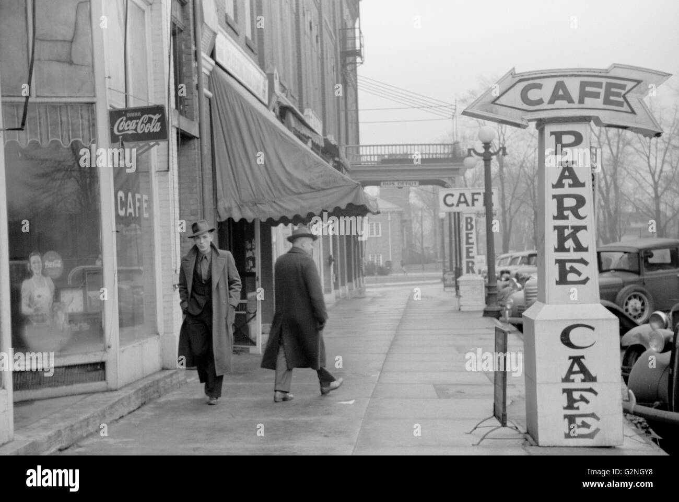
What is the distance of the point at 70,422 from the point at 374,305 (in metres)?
20.1

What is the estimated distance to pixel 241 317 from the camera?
13188mm

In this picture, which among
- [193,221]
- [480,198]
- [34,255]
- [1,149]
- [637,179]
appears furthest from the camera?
[637,179]

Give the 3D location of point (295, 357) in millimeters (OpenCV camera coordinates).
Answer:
(-469, 1148, 8820)

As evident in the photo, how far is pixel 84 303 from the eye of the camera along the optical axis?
854 centimetres

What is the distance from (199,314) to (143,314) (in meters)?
1.35

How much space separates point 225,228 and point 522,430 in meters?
7.53

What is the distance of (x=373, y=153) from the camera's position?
40906mm

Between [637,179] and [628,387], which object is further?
[637,179]

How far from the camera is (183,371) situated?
1020 cm

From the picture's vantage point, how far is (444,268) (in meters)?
43.1

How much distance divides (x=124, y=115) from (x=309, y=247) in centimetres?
245

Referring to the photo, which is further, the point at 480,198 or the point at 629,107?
the point at 480,198

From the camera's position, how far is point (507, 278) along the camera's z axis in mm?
24391

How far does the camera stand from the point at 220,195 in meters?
12.2

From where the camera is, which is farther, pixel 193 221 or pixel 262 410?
pixel 193 221

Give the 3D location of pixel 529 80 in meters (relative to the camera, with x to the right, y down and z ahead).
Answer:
(1.57, -1.41, 6.78)

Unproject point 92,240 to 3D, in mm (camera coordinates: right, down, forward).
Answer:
(-2600, -107, 8625)

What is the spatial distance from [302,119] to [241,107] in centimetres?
621

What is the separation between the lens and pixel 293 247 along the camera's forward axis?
29.9ft

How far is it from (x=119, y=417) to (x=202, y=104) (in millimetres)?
5128

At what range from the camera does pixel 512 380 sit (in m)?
10.3

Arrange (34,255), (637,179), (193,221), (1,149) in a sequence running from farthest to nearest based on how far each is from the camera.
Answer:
(637,179), (193,221), (34,255), (1,149)
